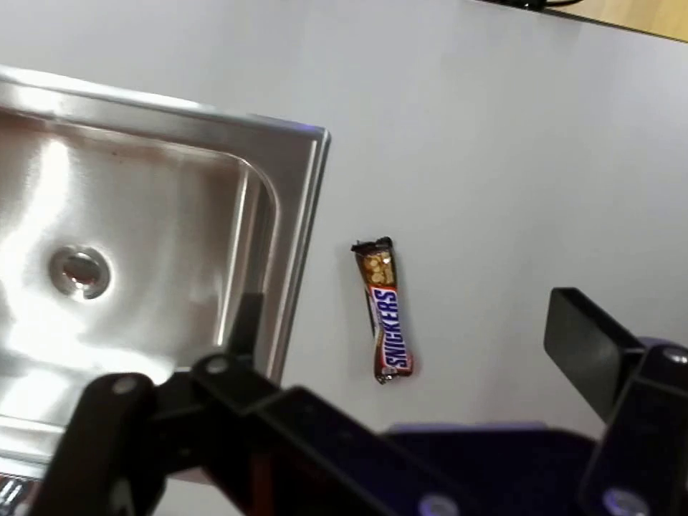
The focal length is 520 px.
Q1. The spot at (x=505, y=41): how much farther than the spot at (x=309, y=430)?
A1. 31.4 cm

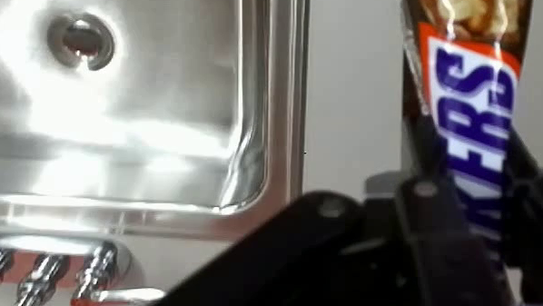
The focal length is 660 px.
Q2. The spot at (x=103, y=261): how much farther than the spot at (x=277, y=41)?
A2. 11.9 cm

